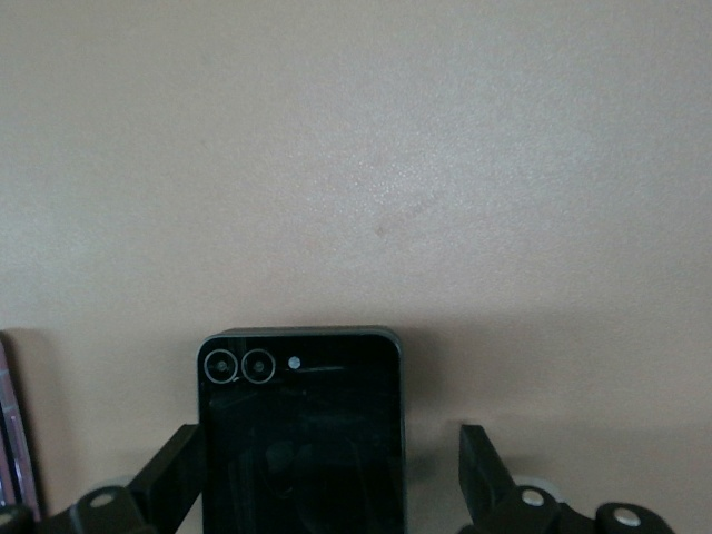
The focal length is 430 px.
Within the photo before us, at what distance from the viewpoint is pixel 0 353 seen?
0.540 ft

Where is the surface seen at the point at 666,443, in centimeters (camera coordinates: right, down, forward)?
(10.7, 5.9, 14.8)

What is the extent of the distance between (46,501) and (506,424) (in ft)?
0.596

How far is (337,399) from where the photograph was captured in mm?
143

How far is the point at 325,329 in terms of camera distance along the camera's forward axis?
0.485 ft

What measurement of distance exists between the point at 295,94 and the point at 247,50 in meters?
0.025

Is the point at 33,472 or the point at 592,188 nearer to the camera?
the point at 592,188

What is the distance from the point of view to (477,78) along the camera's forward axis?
0.152 metres

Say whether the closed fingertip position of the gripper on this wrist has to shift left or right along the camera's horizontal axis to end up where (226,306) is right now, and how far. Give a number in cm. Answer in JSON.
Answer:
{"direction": "left", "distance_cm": 4.0}

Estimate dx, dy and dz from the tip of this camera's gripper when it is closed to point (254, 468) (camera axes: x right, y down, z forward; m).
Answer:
(-0.025, 0.004, -0.020)

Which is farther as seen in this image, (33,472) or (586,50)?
(33,472)

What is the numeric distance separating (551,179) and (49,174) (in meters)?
0.189

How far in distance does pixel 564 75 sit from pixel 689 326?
97mm

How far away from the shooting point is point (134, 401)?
0.546 ft

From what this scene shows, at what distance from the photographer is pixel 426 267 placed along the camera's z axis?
0.155 metres

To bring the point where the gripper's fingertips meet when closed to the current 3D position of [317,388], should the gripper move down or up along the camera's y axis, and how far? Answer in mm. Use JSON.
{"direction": "up", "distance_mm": 23}

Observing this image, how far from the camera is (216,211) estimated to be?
16.2 cm

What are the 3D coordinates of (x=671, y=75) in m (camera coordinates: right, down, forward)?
(0.106, -0.067, 0.146)

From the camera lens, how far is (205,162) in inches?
6.35

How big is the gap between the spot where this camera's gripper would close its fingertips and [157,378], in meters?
0.071

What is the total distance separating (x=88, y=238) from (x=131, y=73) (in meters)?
0.065

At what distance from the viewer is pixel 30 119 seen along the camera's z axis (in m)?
0.167

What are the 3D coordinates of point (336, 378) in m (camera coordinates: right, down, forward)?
(-0.008, 0.035, 0.142)

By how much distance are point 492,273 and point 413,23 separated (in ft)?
0.306
